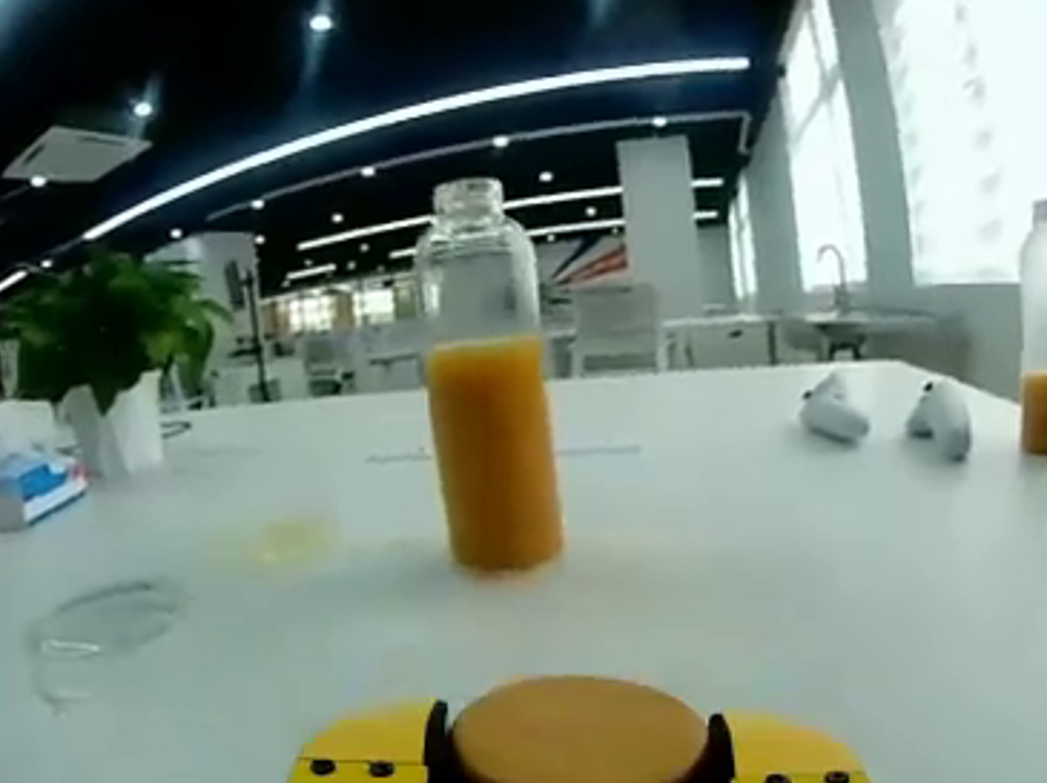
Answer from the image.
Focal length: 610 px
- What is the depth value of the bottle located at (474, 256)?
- About 11.6 inches
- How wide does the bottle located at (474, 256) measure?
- About 2.4 inches
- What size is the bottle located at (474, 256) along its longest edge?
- About 8.1 inches
